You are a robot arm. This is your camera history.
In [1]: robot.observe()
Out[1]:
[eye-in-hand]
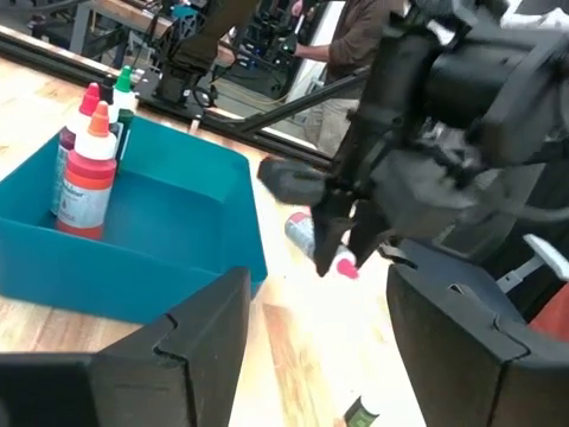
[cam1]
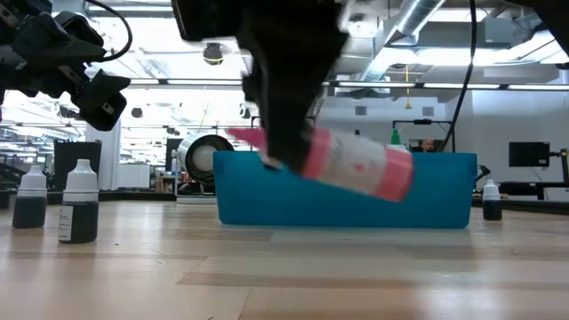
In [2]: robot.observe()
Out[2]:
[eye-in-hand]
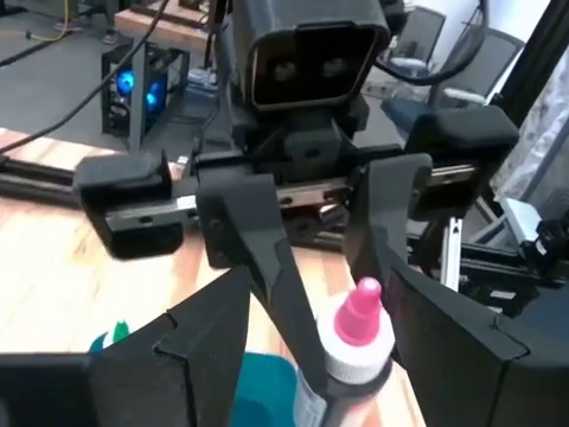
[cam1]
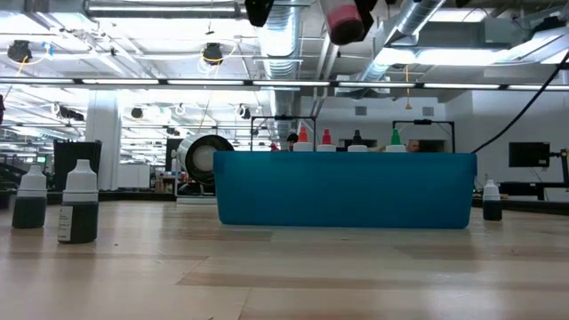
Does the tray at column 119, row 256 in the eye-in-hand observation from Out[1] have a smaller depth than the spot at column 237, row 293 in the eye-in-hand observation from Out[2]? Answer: No.
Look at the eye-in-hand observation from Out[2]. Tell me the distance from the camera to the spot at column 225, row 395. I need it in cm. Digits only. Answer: 8.0
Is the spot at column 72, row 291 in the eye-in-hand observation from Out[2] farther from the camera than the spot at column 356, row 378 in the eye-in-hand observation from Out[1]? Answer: Yes.
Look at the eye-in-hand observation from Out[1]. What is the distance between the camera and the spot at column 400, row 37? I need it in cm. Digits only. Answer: 26.6
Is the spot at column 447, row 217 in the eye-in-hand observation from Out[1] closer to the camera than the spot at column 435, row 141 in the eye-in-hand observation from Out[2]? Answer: No.
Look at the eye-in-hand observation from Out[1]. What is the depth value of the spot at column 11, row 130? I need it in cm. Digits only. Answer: 43.5
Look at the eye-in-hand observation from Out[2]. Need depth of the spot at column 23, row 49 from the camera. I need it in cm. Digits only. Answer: 315.2
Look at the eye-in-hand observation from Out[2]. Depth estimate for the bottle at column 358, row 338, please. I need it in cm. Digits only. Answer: 12.1
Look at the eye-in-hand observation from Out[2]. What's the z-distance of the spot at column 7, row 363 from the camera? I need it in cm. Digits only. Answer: 3.5
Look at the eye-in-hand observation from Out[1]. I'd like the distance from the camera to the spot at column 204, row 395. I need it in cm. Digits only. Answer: 6.7
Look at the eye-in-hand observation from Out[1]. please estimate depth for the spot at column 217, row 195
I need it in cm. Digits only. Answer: 49.6
